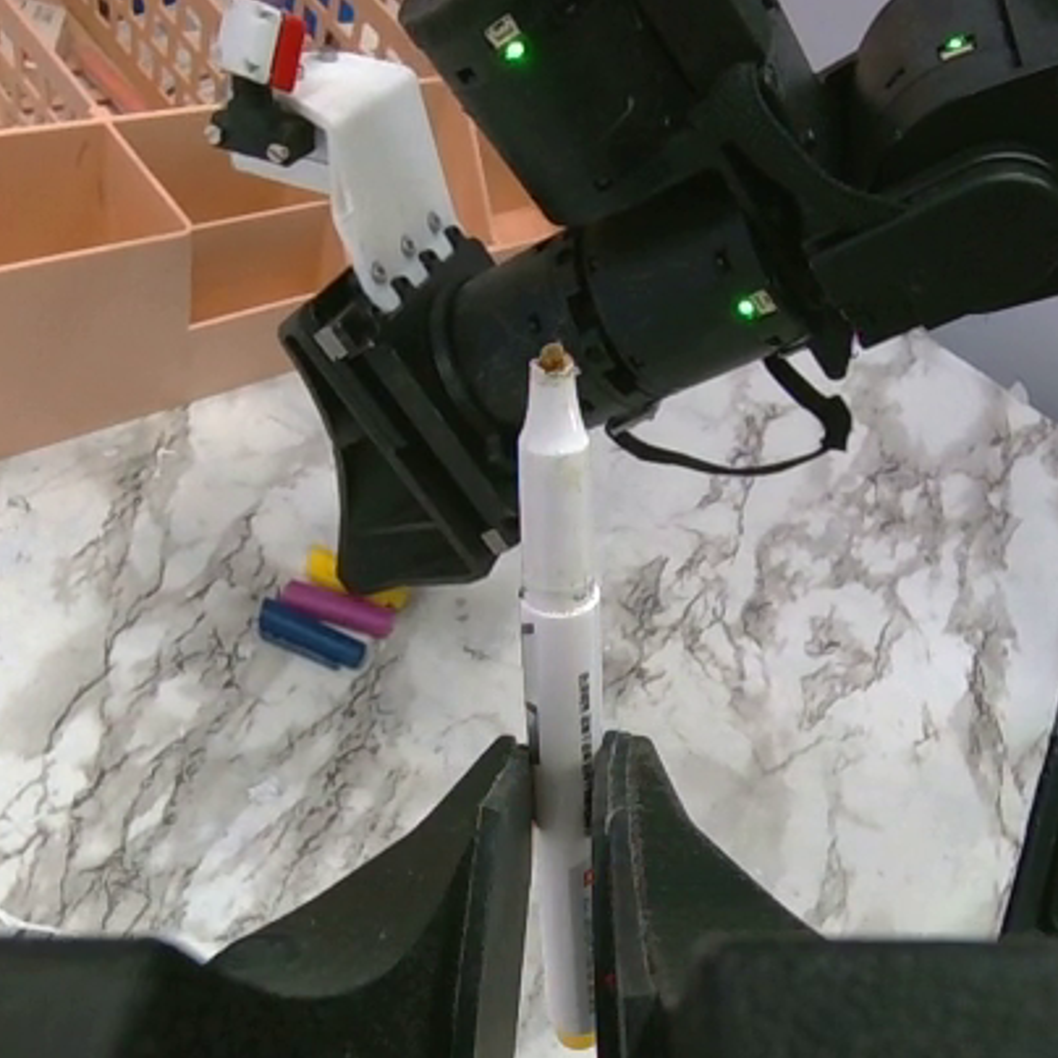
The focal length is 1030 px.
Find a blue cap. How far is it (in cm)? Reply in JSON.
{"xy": [286, 629], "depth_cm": 37.9}
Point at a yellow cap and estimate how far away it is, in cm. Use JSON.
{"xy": [323, 564], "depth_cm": 40.2}
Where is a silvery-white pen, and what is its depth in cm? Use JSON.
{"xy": [556, 485], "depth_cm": 11.6}
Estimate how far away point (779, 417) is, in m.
0.561
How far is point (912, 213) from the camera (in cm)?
22.4
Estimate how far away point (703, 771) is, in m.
0.422
